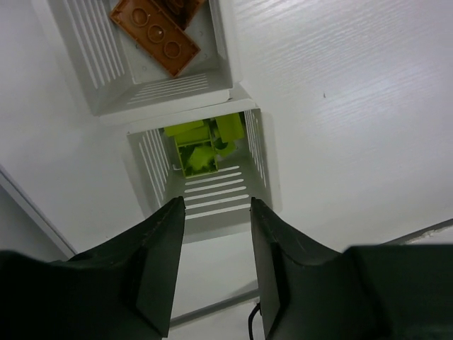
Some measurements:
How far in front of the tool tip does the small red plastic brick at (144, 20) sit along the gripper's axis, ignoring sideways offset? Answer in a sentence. The forward distance from the fingertips along the gripper's axis to the small red plastic brick at (144, 20) is 13.9 centimeters.
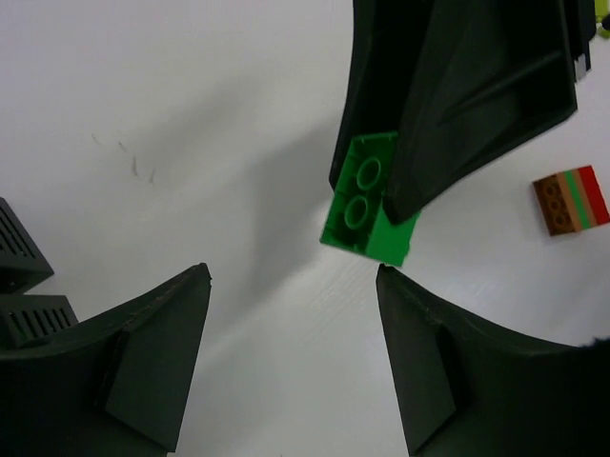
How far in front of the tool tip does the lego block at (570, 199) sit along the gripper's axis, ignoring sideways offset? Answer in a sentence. The forward distance from the fingertips along the gripper's axis to the lego block at (570, 199) is 17.7 centimeters.
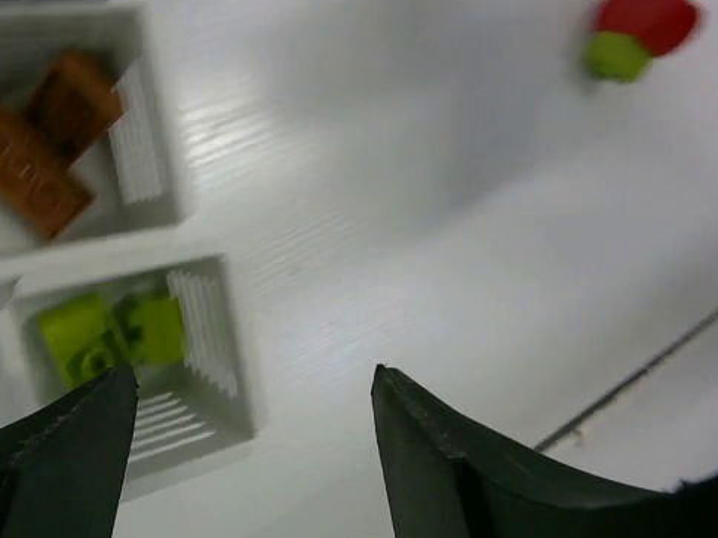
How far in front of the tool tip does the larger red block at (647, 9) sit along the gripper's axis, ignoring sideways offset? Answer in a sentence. The forward distance from the fingertips along the gripper's axis to the larger red block at (647, 9) is 31.5 centimeters.
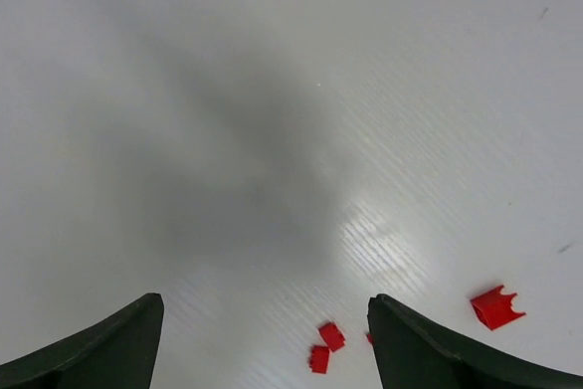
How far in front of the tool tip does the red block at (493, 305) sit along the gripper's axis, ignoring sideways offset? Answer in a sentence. The forward distance from the fingertips along the gripper's axis to the red block at (493, 305) is 4.3 centimeters.
